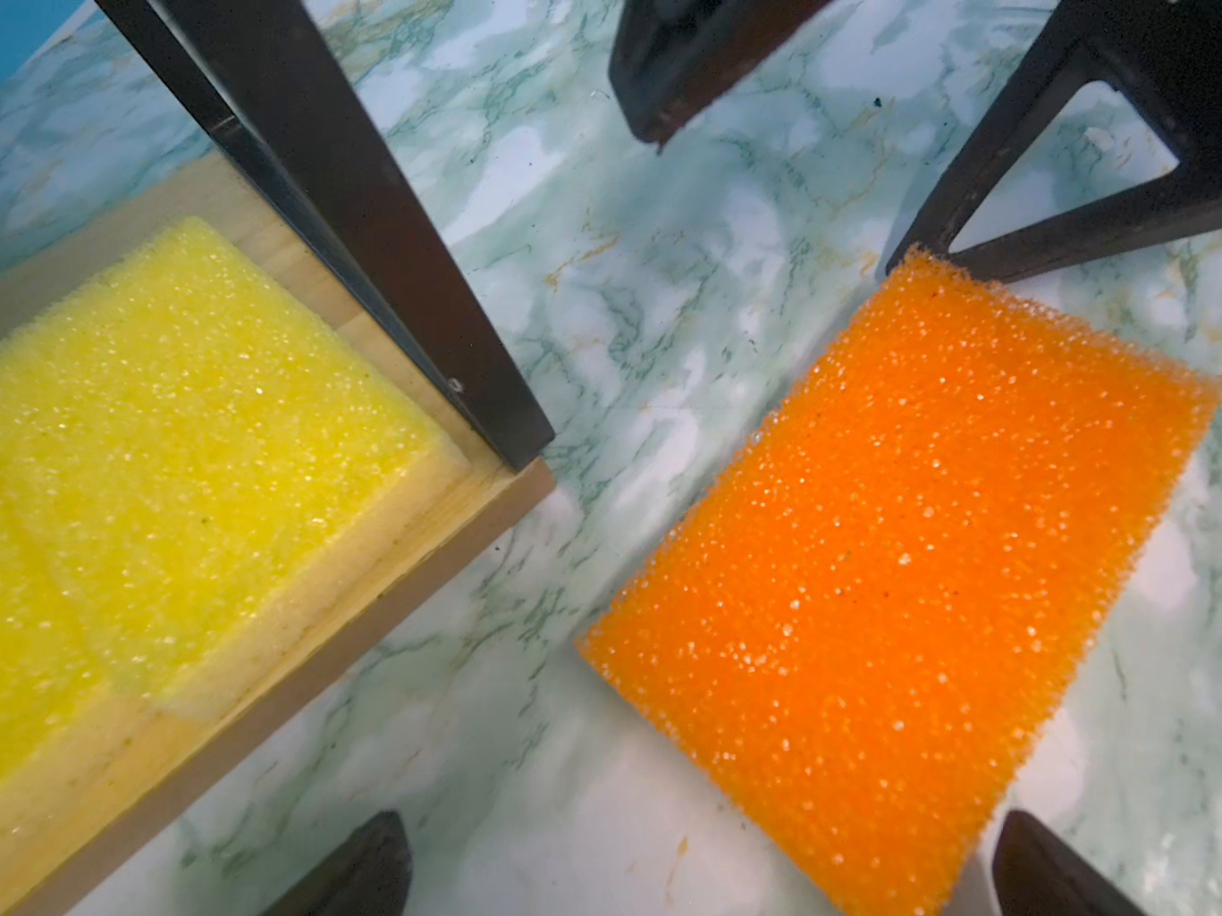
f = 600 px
(1) Is `depth(the yellow sponge at [209, 456]) - depth(the black frame bar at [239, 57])` positive or negative?
A. positive
B. negative
Solution: A
(2) Does the yellow sponge at [209, 456] miss out on being the less distant of it and the black frame bar from the lens?
A. no
B. yes
Solution: B
(3) A hand sweeping in sideways from the right side of the frame would come level with which one first, the orange sponge at [847, 634] or the yellow sponge at [209, 456]?
A. the yellow sponge
B. the orange sponge
Solution: B
(4) Which is horizontally closer to the left edge of the image, the black frame bar or the orange sponge at [847, 634]?
A. the black frame bar
B. the orange sponge
Solution: A
